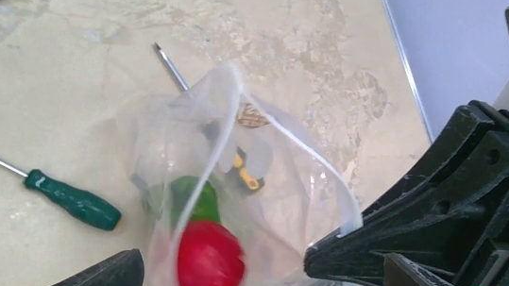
Give the lateral move that would center the gripper on the red round fruit. Use meters. Just the number. Positive means right.
Answer:
-0.047
Suppose you drive the end effector forward by 0.04 m. Would you still come up short of the red round fruit? Yes or no?
Answer:
yes
if the hand moves 0.07 m straight ahead, does it still fall short of the green-handled screwdriver located at 83,204
Yes or no?
Answer:
yes
Operator question: is the green-handled screwdriver located at 83,204 to the gripper's left in this view? Yes or no?
Answer:
yes
